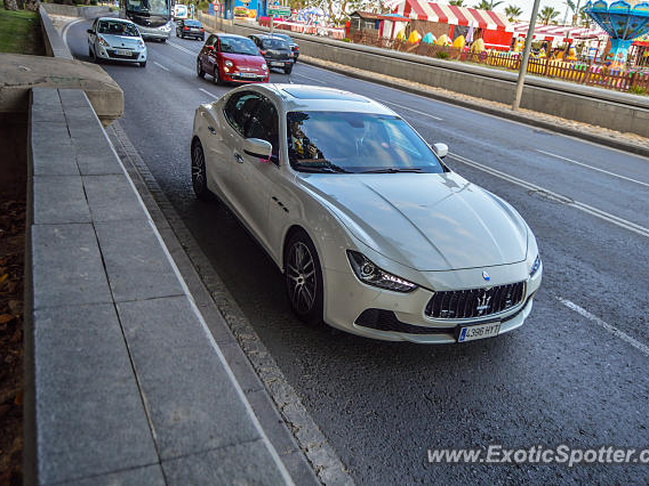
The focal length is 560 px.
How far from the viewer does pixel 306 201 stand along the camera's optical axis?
4.54 m

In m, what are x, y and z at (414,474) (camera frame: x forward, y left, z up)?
(3.18, -0.51, -1.31)

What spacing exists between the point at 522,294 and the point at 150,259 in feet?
8.88

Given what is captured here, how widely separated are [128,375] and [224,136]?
431 centimetres

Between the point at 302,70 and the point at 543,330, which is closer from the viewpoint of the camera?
the point at 543,330

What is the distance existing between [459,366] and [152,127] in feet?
30.4

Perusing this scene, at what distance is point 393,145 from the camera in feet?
18.7

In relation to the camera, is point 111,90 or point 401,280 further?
point 111,90

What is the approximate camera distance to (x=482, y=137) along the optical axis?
1521 cm

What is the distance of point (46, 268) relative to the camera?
3.26 m

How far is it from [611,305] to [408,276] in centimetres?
288

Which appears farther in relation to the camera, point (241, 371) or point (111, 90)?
point (111, 90)

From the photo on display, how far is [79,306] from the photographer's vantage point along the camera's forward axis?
2.94 m

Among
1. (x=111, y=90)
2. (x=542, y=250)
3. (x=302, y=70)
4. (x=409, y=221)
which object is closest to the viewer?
(x=409, y=221)

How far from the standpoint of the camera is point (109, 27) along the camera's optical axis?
22.0 m

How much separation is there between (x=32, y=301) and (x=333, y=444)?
1.84 meters

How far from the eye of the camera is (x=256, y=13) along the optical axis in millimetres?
77392

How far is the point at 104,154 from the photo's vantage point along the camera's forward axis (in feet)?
18.4

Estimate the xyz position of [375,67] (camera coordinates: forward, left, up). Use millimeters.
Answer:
(30372, -2745, 9450)

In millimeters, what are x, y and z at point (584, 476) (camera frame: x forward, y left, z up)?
(3307, -1537, -1381)

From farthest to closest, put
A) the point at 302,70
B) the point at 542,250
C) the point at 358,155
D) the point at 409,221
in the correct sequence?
the point at 302,70, the point at 542,250, the point at 358,155, the point at 409,221

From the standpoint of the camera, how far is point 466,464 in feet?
10.9

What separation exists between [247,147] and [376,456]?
3.17 metres
